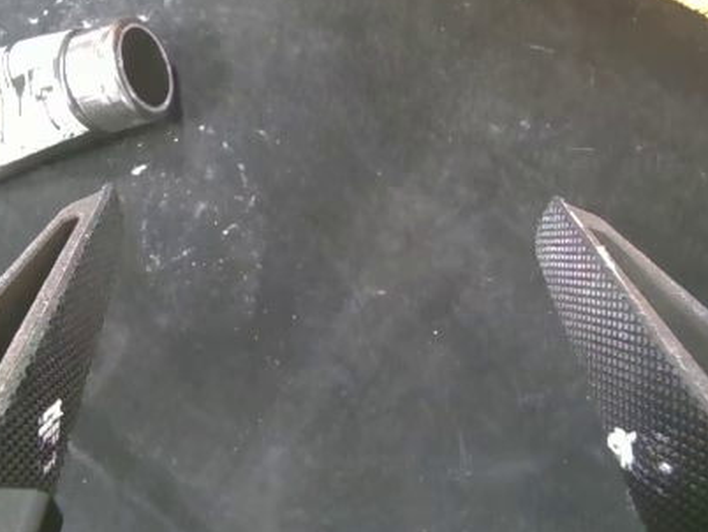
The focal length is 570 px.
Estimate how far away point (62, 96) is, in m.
0.254
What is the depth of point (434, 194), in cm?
26.1
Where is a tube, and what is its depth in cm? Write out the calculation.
Location: (62, 97)
Edge pixels: (51, 34), (72, 145)
Apparent size = √((72 - 51)² + (145 - 34)²) = 113 px
True size ≈ 5.0 cm
Distance = focal length × true size / apparent size = 570 × 5.0 / 113 = 25.2 cm
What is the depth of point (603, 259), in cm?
10.7
